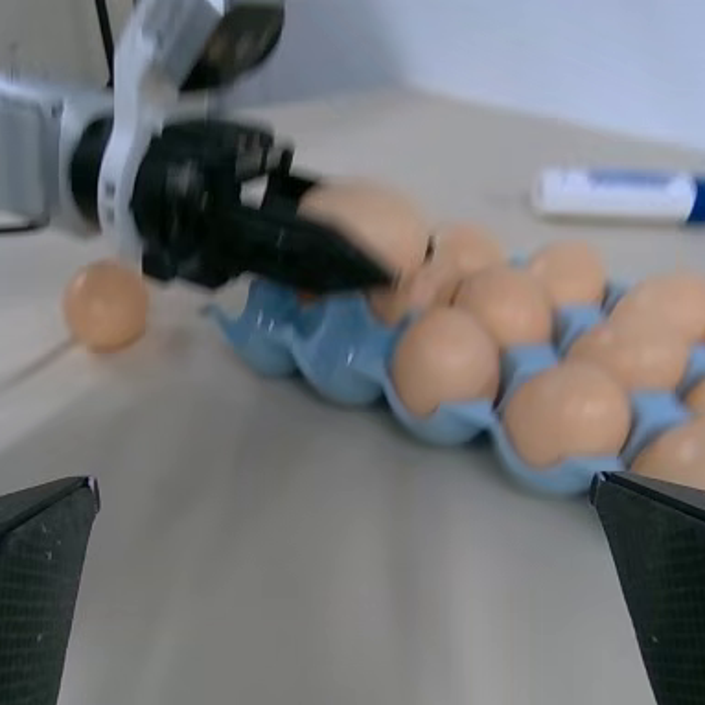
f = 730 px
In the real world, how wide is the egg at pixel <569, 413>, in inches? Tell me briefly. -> To grasp the egg at pixel <569, 413>, the gripper must open about 1.6 inches.
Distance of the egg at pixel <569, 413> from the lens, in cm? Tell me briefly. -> From the lens, the egg at pixel <569, 413> is about 24.5 centimeters away.
